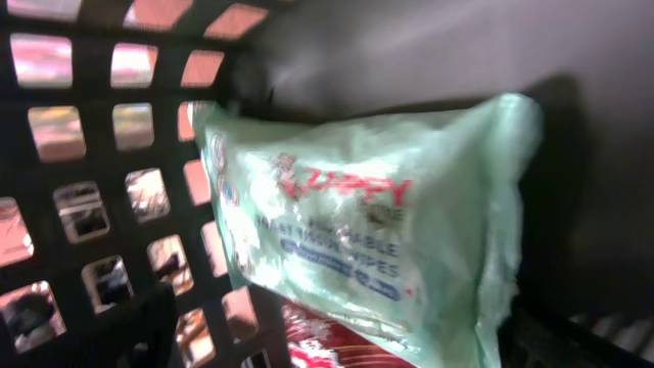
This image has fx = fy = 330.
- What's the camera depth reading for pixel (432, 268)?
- The depth is 0.076 meters.
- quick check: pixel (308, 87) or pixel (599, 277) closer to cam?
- Pixel (599, 277) is nearer the lens.
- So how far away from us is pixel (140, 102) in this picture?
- 0.129 meters or so.
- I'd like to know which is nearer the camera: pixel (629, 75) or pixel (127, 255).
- Pixel (629, 75) is closer.
